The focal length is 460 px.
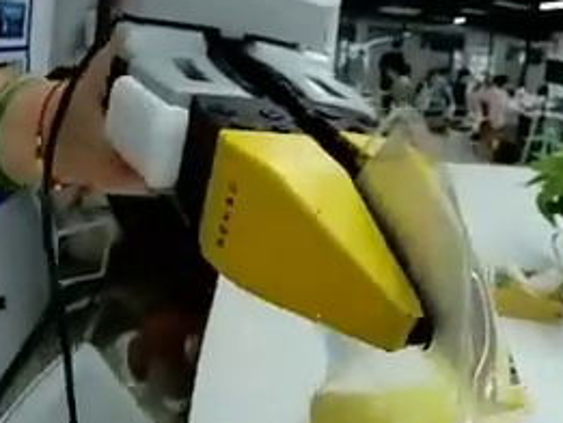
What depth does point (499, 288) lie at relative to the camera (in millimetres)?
656

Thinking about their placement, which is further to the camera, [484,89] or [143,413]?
[484,89]

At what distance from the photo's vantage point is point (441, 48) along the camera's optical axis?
535.1 centimetres

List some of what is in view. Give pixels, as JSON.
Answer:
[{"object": "clear plastic bag", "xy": [467, 339]}]

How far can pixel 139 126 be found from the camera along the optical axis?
109mm

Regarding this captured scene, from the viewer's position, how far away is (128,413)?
408 millimetres

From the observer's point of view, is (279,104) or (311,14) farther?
(311,14)

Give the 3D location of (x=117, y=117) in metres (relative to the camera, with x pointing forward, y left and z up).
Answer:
(0.116, 0.045, 0.025)

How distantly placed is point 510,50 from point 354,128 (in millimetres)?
6032

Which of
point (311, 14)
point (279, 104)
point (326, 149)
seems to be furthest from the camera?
point (311, 14)

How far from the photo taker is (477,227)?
1.060 metres

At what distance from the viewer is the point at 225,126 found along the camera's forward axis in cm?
9.3

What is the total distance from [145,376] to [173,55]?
5.977 feet

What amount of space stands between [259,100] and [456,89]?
591.4 cm

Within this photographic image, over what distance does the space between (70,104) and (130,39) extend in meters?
0.082

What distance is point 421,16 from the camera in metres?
5.310

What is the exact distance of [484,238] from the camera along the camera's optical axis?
995 mm

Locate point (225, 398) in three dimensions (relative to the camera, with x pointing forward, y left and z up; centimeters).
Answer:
(53.2, 7.9, -22.4)
